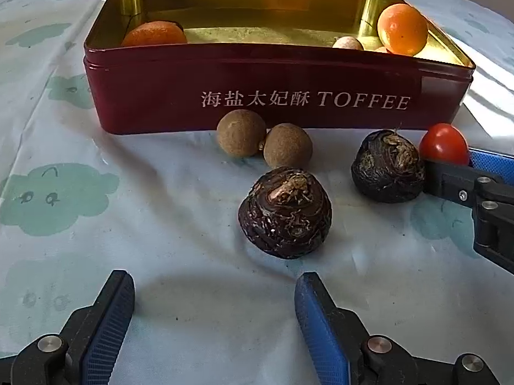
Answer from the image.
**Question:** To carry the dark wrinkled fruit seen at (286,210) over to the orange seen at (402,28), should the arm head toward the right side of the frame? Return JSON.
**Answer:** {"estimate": "yes"}

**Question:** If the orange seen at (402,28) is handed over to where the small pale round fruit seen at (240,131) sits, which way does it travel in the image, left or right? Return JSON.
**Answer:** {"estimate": "left"}

